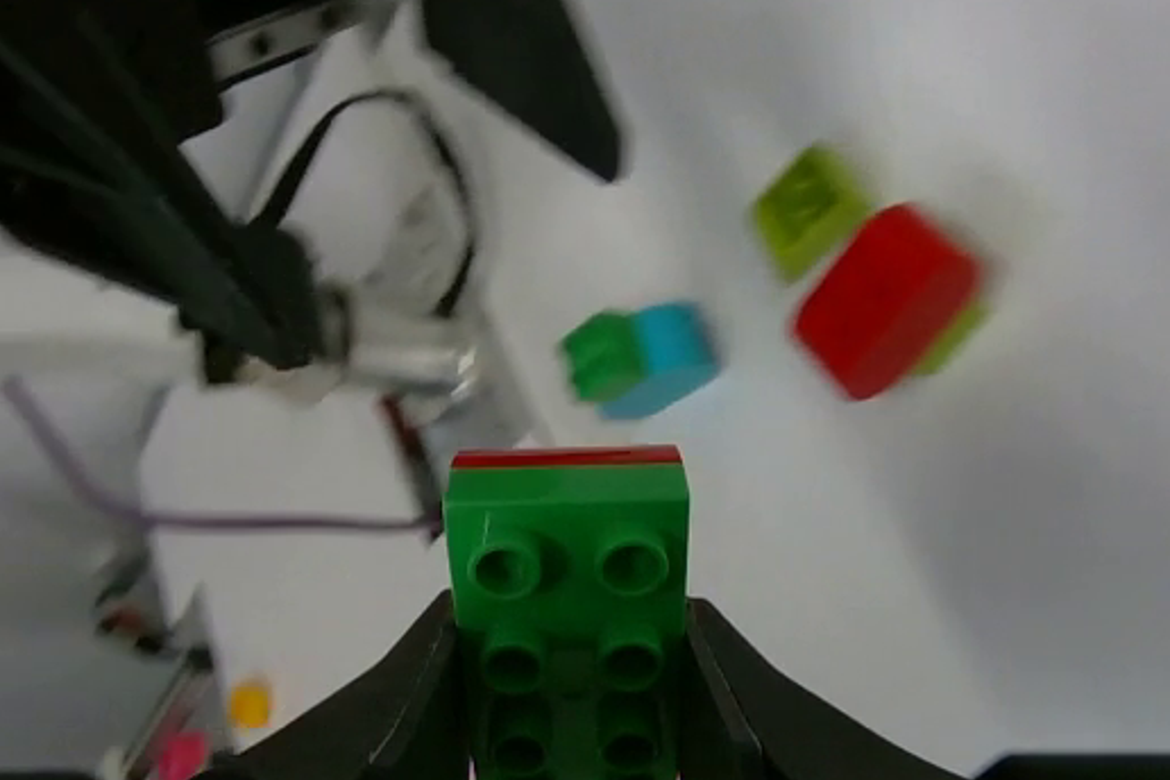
Question: Which way do you tap the red lego at column 901, row 282, right or left in this view, to close the gap between it and the dark green lego at column 567, row 552?
(A) right
(B) left
Answer: B

Question: Where should a robot be, left or right of the red lego at column 901, row 282, to push it away from the side edge of the picture it's nearest?
(A) right
(B) left
Answer: A

Question: A time-of-flight sensor at the camera times light round trips. Which gives the longer round trip: the dark green lego at column 567, row 552 or the red lego at column 901, row 282?
(A) the red lego
(B) the dark green lego
Answer: A

Question: In a selfie-style mirrored version of this photo, is the small green brick at column 815, row 207 on the left side?
(A) yes
(B) no
Answer: A

Question: If sunlight bounced off a mirror at the dark green lego at column 567, row 552 and landed on the small green brick at column 815, row 207, which way in the frame would the reflected light travel, left or right?
(A) left
(B) right
Answer: B

Question: A shout from the camera bounces off each object. Which of the red lego at column 901, row 282 or the dark green lego at column 567, row 552 sends its echo back quicker?
(A) the red lego
(B) the dark green lego
Answer: B

